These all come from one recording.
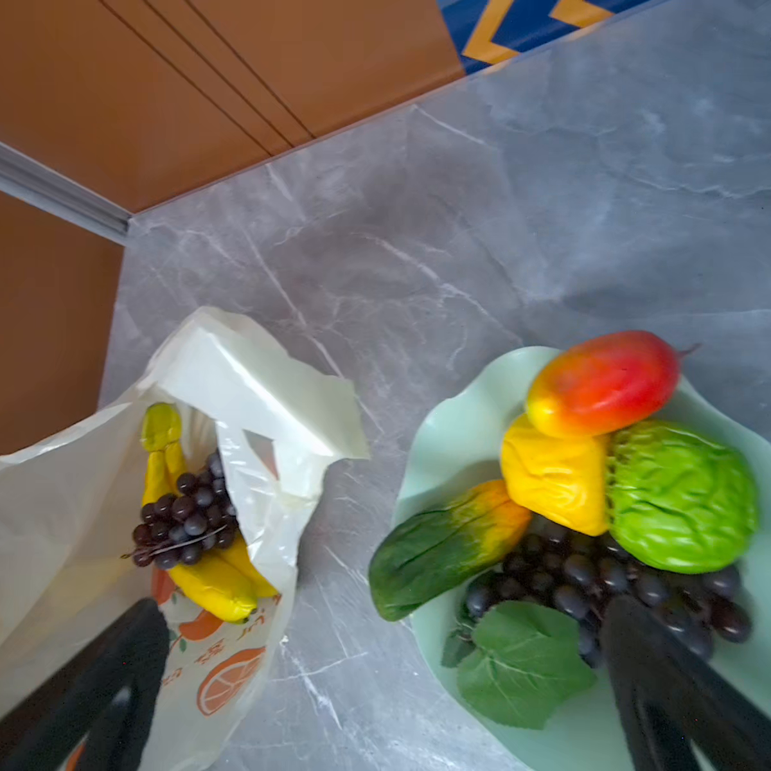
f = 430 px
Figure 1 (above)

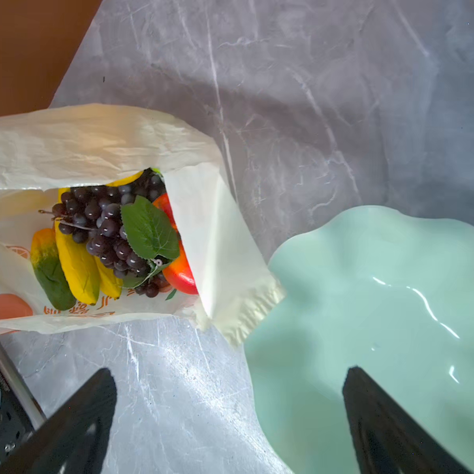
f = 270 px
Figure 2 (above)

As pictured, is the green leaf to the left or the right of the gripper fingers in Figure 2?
left
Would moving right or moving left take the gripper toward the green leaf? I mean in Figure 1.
right
